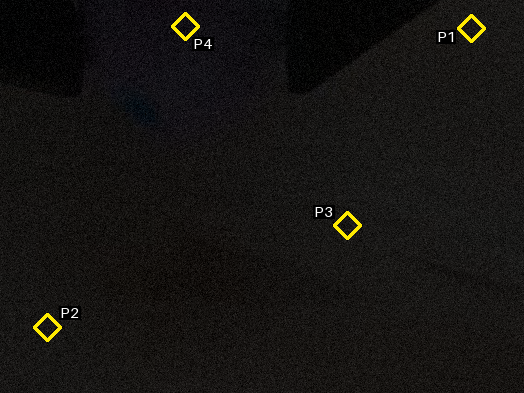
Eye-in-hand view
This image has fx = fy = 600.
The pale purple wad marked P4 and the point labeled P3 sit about 5.6 cm from each other.
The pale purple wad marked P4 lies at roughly 12.9 cm from the camera.
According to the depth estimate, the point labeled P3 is 12.9 cm from the camera.
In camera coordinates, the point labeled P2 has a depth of 11.4 cm.
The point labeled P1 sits 14.4 cm from the camera.
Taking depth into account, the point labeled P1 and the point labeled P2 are 11.7 cm apart.
